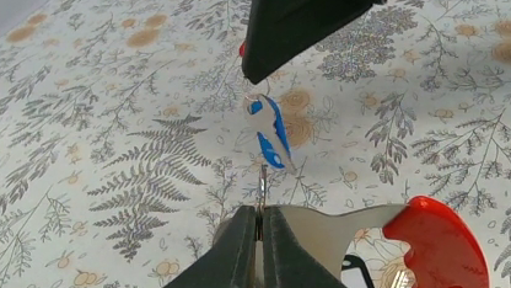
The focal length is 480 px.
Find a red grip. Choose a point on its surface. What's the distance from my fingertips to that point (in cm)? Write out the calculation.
Where the fingertips would meet: at (257, 215), depth ≈ 14.9 cm
Red grip: at (445, 259), depth ≈ 16.6 cm
Ahead = object depth - fingertip depth = 16.6 - 14.9 = 1.7 cm
Right of the fingertips ≈ 6.5 cm
Down from the fingertips ≈ 1.8 cm
Straight-line distance = √(ahead² + right² + down²) = √(1.7² + 6.5² + 1.8²) = 7.0 cm
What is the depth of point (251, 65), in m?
0.273
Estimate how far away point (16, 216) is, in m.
0.391
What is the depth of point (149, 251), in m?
0.339
